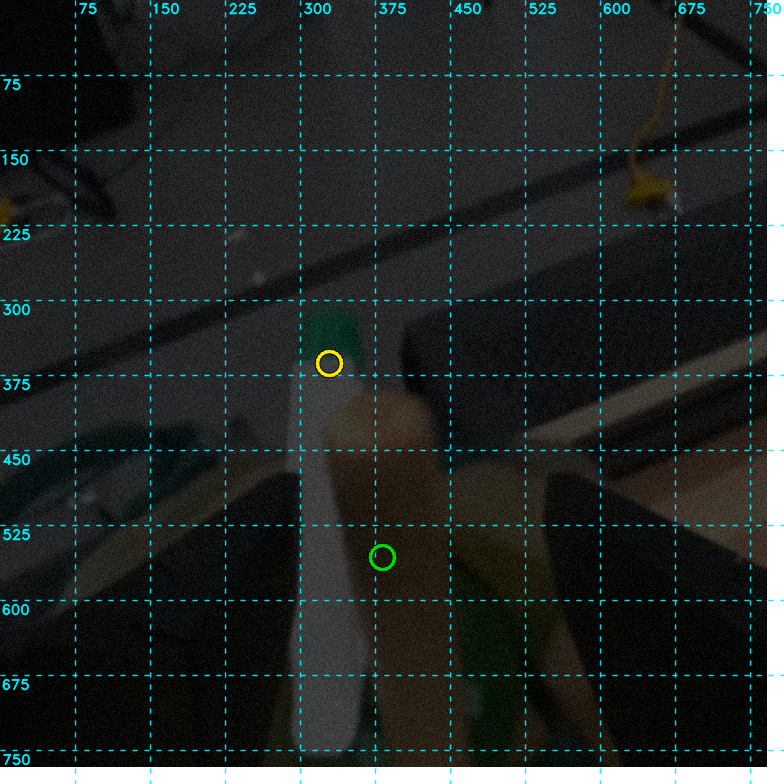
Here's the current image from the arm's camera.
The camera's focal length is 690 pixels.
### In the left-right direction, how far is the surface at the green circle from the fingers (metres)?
left: 0.007

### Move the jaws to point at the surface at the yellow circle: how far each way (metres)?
left: 0.019 and up: 0.006

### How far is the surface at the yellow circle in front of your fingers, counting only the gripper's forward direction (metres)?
0.056

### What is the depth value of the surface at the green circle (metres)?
0.108

